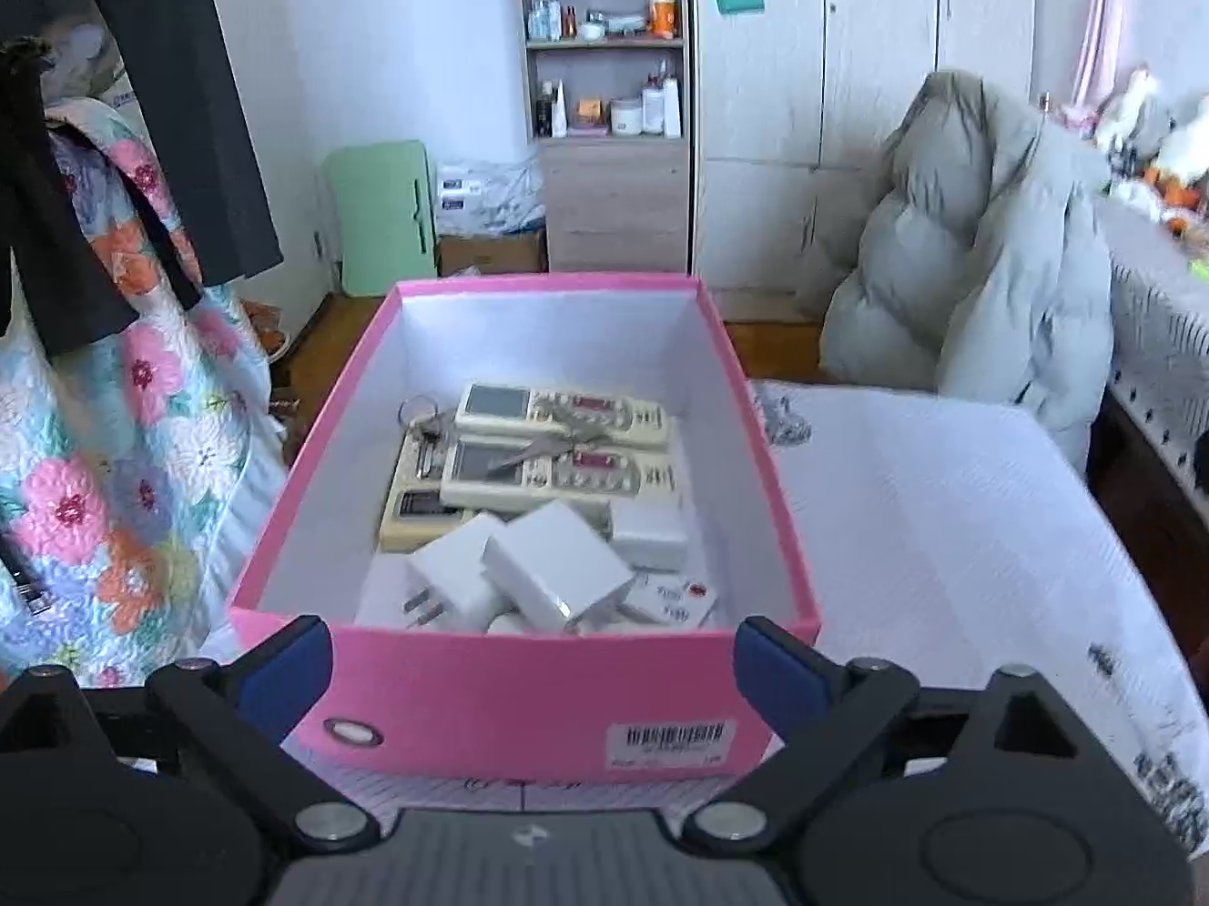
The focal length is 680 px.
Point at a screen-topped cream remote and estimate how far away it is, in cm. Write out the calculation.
Location: (504, 411)
Edges: (458, 406), (667, 425)
Apparent size = sqrt((667 - 458)^2 + (425 - 406)^2) = 210 px
Physical size: about 14.2 cm
Depth = focal length * physical size / apparent size = 680 * 14.2 / 210 = 46.0 cm
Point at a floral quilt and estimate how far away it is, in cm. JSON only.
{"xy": [109, 457], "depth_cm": 90.2}
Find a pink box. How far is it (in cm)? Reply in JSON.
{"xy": [453, 707], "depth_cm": 22.9}
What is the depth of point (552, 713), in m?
0.225
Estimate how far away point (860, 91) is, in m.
1.595
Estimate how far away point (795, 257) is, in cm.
197.2
